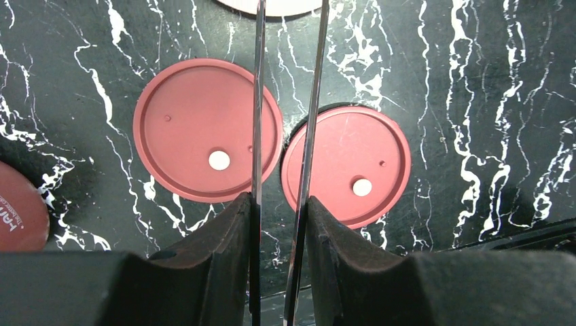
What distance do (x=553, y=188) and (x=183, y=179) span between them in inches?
18.36

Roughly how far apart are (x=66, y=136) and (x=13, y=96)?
5.3cm

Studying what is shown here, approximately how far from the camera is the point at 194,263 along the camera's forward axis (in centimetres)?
6.3

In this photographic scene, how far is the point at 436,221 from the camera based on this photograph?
0.379 meters

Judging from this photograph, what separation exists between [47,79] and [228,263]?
0.287 metres

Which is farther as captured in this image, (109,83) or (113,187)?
(113,187)

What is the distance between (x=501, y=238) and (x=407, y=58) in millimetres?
293

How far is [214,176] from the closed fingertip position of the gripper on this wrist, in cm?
17.9

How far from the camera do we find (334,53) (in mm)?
289

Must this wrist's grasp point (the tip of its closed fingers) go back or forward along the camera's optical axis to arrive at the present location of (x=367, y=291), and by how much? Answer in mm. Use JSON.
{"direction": "back", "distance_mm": 100}

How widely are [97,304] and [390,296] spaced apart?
41 mm

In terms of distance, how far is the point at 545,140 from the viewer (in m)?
0.353

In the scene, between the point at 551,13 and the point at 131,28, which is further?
the point at 551,13

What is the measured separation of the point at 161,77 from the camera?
0.267 meters

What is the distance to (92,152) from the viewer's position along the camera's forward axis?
295mm

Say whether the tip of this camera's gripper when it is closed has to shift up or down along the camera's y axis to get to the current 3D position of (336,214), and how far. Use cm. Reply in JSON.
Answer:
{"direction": "down", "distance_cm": 4.1}

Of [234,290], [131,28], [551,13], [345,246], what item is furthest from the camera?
[551,13]

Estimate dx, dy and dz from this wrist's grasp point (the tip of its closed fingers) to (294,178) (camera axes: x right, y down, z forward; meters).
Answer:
(0.016, -0.003, 0.179)

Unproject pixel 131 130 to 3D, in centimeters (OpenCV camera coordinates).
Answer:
(-15.1, -3.6, 29.2)

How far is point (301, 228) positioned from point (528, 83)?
347 millimetres

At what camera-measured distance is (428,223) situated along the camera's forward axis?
37.8 cm

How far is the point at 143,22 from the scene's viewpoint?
0.850 feet

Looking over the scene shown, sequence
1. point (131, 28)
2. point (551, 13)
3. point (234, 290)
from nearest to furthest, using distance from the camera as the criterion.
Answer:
point (234, 290) < point (131, 28) < point (551, 13)

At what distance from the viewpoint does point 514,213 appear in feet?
1.276

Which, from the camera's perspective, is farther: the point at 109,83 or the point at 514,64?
the point at 514,64

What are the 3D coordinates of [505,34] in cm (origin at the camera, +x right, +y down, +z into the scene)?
(23.1, -13.7, 30.1)

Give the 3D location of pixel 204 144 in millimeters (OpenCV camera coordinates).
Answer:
(-80, -22, 302)
